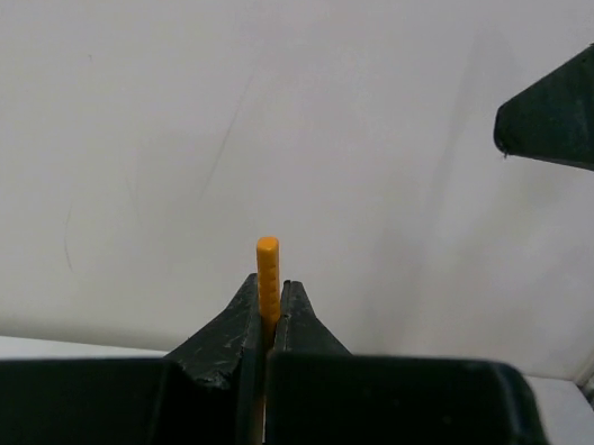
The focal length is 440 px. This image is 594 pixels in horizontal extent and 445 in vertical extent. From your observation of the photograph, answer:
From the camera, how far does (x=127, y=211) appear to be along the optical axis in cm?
42.9

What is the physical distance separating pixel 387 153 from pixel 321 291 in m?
0.170

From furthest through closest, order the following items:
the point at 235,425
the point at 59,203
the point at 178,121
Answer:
the point at 59,203 → the point at 178,121 → the point at 235,425

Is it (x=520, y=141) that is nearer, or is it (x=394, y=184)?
(x=520, y=141)

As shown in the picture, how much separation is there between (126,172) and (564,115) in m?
0.372

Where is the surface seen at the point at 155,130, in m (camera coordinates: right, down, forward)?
(-0.125, -0.081, 0.394)

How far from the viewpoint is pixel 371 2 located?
361 millimetres

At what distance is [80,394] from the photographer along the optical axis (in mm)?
32

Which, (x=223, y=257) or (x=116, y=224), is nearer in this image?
(x=116, y=224)

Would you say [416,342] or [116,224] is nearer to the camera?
[116,224]

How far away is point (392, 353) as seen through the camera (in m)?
0.548

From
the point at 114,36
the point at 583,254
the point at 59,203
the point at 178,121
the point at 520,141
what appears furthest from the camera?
the point at 583,254

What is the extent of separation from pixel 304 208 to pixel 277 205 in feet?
0.089

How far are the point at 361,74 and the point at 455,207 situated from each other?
170mm

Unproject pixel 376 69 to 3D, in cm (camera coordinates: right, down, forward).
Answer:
(6.8, -13.2, 38.6)

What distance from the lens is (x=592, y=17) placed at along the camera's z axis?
15.02 inches

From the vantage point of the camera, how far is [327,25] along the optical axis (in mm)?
366

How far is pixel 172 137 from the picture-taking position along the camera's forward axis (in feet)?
1.309

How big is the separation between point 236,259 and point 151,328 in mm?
136

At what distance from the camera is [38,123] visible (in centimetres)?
38.3

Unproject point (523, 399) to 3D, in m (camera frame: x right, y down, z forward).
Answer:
(0.017, 0.013, 0.032)

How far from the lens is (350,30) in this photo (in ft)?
1.215

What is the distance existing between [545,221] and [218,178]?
34.9cm
